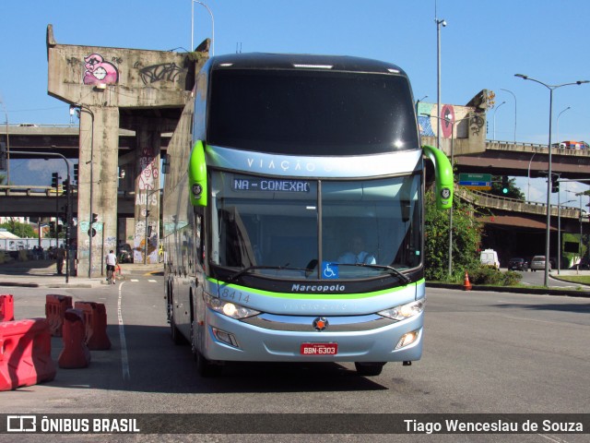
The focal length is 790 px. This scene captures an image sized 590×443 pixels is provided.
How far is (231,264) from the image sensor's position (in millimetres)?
8938

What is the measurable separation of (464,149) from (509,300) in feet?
152

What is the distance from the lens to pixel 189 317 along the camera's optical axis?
1133cm

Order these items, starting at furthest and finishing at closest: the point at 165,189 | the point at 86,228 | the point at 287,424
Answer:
the point at 86,228
the point at 165,189
the point at 287,424

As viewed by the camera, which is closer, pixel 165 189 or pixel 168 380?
pixel 168 380

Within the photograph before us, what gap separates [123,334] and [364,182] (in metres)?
8.91

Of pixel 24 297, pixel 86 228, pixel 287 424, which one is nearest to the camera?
pixel 287 424

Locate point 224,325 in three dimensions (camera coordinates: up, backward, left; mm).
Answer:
(-1150, -8781, 782)

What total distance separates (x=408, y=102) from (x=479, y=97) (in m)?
70.2

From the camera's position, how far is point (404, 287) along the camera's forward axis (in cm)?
906

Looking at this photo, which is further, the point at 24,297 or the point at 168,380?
the point at 24,297

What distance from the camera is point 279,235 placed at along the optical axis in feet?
29.4

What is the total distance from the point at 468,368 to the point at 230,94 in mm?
5165

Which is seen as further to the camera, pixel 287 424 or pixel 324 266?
pixel 324 266

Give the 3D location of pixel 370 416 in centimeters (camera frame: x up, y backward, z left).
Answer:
(-191, -775, -74)

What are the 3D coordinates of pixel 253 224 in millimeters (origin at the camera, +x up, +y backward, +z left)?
(-37, -9055, 469)

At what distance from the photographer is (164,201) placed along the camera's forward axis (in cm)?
1772

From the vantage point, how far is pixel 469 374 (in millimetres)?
10719

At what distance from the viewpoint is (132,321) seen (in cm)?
1970

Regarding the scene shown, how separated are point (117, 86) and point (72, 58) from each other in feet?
10.5

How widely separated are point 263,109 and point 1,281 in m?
34.5

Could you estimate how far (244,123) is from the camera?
936 cm

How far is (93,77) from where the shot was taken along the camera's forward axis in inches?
1976
